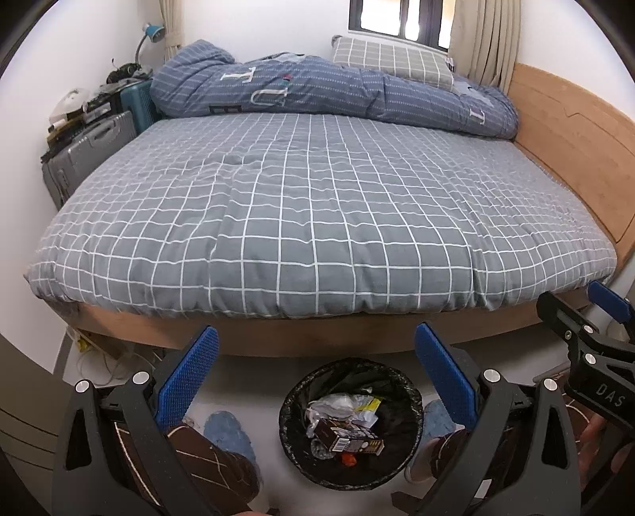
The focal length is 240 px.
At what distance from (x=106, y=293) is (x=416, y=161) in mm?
740

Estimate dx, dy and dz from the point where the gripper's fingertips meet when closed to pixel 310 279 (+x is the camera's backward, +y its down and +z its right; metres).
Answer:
(-0.172, -0.012, -0.005)

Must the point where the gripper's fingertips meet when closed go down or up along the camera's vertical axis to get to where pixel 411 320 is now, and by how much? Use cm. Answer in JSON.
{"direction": "down", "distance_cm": 6.7}

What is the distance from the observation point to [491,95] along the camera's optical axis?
0.905 meters

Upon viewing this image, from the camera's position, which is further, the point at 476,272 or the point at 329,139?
the point at 329,139

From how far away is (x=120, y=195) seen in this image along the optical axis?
15.62 inches

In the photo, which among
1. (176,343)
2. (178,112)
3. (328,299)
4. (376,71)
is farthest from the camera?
(178,112)

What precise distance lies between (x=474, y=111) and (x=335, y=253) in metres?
1.155

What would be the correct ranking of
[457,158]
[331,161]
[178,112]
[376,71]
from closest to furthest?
[331,161]
[457,158]
[376,71]
[178,112]

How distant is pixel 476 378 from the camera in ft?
0.211

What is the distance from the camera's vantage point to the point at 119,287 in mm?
285

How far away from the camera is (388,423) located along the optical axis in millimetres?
481

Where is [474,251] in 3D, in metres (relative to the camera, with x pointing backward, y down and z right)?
(-0.335, -0.014, 0.258)

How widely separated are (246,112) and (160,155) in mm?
484

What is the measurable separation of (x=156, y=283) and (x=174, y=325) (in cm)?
12.7

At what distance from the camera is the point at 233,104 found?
33.16 inches

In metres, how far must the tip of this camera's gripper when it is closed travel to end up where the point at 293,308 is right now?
0.179

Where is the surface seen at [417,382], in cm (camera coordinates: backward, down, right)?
(-65.9, 38.8, 32.5)

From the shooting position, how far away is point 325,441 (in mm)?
438

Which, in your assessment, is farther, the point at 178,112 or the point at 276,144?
the point at 178,112

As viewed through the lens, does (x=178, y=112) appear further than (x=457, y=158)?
Yes

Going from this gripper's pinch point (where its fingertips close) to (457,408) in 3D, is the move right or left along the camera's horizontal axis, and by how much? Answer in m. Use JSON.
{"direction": "right", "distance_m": 0.050}

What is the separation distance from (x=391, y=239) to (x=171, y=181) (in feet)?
1.447

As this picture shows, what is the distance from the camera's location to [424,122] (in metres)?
0.870

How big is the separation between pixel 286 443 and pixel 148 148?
914mm

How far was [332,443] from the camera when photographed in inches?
16.46

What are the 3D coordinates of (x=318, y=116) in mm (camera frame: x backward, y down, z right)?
(-853, -577, 12)
